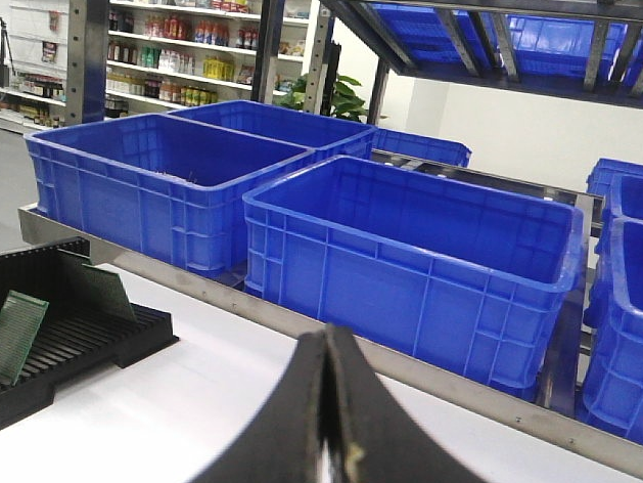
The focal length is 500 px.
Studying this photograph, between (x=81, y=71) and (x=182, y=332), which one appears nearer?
(x=182, y=332)

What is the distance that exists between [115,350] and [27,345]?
0.105 metres

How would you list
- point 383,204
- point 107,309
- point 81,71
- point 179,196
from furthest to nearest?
point 81,71
point 383,204
point 179,196
point 107,309

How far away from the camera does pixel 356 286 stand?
657 millimetres

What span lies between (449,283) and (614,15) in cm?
106.6

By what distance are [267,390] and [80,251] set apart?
322 mm

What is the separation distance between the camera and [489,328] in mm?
589

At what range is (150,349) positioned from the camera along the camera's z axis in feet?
2.033

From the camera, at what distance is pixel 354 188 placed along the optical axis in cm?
95.0

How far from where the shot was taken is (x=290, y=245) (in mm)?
683

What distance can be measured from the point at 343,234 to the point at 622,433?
37.5cm

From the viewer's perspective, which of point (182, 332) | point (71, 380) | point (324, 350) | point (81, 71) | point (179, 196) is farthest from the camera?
point (81, 71)

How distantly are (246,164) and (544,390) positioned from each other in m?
0.702

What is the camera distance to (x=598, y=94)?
2.120m

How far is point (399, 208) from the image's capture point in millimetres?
921

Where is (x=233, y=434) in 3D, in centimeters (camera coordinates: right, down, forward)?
(-8.8, 19.2, 50.9)

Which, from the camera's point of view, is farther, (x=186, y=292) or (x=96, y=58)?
(x=96, y=58)

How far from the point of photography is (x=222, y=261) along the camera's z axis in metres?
0.798

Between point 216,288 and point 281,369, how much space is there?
19.5cm

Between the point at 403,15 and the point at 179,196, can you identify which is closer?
the point at 179,196

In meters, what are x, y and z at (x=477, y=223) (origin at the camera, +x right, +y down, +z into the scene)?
(0.267, -0.031, 0.863)

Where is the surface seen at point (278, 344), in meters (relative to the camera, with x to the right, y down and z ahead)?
(-0.059, 0.140, 0.692)

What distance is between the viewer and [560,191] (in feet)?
4.680
